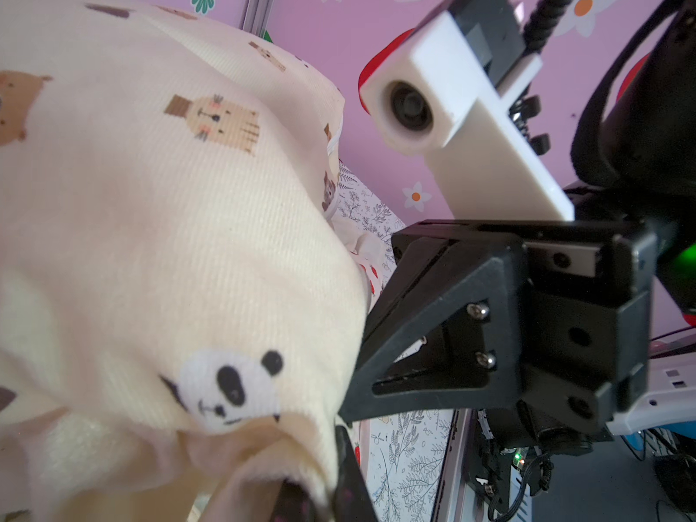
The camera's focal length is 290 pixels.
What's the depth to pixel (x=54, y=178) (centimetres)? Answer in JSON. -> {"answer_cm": 6.8}
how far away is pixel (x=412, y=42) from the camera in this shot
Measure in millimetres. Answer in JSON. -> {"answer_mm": 80}
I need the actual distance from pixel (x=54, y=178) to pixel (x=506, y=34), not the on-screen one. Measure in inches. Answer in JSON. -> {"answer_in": 5.0}
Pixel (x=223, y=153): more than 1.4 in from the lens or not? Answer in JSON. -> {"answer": true}
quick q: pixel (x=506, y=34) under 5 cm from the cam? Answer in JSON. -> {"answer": false}
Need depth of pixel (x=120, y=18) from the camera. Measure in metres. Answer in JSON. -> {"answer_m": 0.101}
